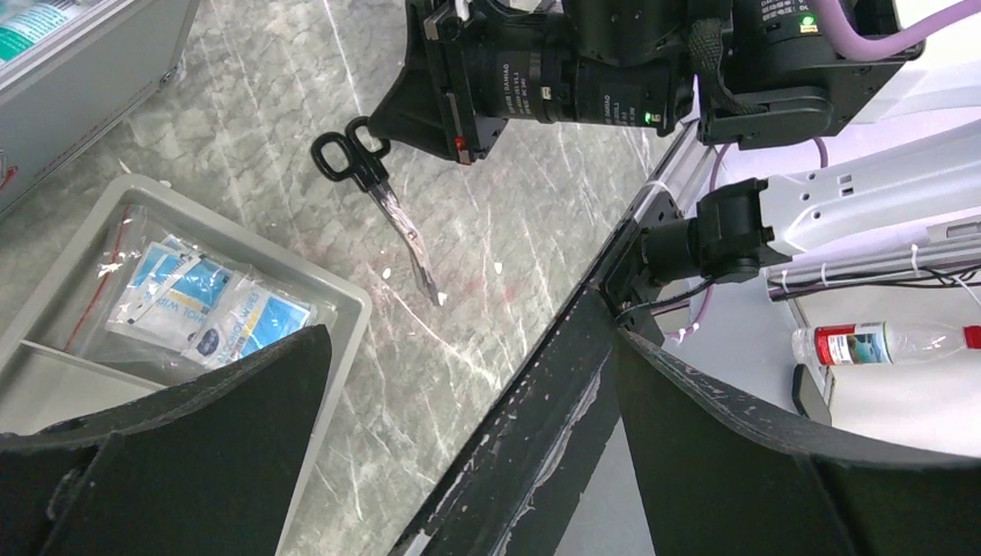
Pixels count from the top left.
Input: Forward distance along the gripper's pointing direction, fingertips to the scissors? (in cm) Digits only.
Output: 20.5
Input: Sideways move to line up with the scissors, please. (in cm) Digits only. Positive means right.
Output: -8.4
